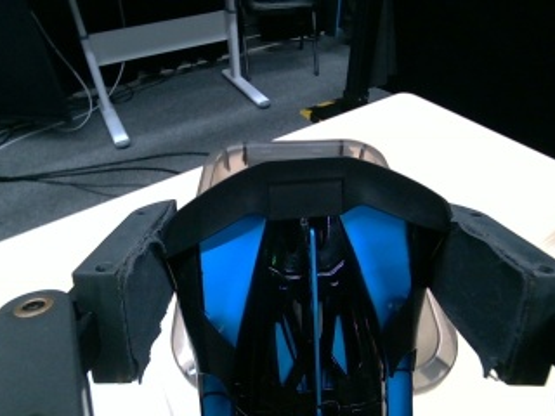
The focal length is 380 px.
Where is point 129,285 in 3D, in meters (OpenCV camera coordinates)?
(-0.027, 0.014, 0.068)

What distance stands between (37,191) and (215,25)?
47.73 inches

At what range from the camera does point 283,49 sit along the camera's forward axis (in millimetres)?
2604

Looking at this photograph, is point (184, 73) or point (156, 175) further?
point (184, 73)

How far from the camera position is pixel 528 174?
0.539m

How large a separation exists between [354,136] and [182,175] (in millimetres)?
281

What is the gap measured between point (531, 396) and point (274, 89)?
2.030m

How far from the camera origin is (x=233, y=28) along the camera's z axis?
2.016m

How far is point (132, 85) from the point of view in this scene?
7.311 ft

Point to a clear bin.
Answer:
(295, 156)

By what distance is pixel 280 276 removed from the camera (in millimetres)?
87

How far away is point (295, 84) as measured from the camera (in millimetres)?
2193

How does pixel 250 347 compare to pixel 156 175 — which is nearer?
pixel 250 347

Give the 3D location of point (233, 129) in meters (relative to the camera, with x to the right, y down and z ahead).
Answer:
(-0.215, -0.384, 1.830)

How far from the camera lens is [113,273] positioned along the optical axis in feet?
0.213

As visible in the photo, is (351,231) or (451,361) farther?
(451,361)

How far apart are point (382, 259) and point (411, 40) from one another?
1.723 metres

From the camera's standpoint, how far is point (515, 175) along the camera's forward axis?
53.5cm
